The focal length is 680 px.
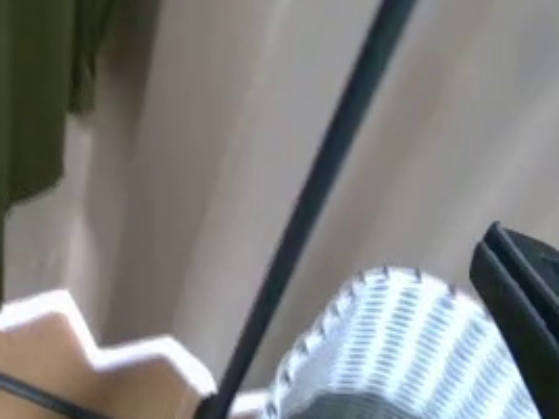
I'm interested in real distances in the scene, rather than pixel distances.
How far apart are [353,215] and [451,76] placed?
0.190 metres

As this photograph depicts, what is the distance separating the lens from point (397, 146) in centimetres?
84.0

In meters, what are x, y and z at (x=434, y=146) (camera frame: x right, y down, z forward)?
(0.178, -0.071, 0.840)

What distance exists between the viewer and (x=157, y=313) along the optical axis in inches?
39.57

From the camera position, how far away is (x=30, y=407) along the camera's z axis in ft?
2.795

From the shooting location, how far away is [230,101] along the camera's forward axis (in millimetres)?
816

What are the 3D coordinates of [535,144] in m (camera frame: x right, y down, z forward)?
(0.290, -0.072, 0.837)

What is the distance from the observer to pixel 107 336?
97.9 centimetres

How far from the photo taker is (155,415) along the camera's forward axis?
0.904 meters

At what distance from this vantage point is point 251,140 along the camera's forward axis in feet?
2.774

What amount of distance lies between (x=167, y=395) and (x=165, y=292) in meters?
0.151

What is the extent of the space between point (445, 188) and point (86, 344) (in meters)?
0.539

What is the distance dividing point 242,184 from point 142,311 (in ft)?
0.881

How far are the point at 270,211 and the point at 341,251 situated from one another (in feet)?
0.519

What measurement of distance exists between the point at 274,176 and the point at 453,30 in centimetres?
26.3

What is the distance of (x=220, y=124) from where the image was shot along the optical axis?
835mm

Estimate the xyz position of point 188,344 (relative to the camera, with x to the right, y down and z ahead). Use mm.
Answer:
(-140, 209, 1019)

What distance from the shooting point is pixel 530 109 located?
2.653 feet
